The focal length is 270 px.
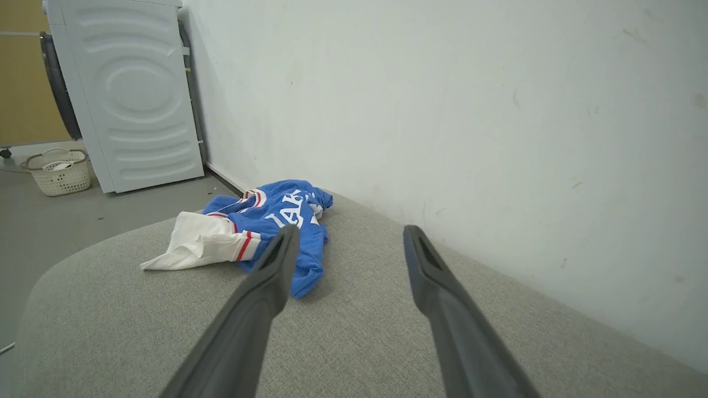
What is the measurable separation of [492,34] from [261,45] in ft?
2.44

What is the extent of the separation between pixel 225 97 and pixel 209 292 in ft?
3.75

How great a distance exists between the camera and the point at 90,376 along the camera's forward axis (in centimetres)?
22.4

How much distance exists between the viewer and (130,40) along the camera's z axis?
1159 mm

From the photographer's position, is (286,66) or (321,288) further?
(286,66)

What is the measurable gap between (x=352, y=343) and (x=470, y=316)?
0.21 metres

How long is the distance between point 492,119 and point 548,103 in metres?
0.08

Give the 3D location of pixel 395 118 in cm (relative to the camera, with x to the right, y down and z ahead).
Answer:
(9.5, -17.1, 58.5)

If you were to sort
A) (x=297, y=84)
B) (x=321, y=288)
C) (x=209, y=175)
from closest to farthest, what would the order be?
(x=321, y=288) < (x=297, y=84) < (x=209, y=175)

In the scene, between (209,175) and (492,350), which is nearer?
(492,350)

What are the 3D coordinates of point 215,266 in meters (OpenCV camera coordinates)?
(-0.170, 0.085, 0.340)

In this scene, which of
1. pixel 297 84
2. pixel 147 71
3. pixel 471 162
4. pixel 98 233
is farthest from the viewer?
pixel 147 71

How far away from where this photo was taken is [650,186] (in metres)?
0.32

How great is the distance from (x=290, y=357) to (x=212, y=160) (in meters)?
1.60

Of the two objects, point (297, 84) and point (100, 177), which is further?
point (100, 177)

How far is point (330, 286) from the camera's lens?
316 mm

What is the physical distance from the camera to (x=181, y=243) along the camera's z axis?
0.35 m

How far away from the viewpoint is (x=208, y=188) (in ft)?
4.87

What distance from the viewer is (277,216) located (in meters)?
0.41

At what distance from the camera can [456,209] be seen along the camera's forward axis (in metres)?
0.54

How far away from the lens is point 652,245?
33.5 cm

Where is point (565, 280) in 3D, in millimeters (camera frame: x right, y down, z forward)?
(340, 131, 423)

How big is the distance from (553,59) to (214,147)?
1.54 m
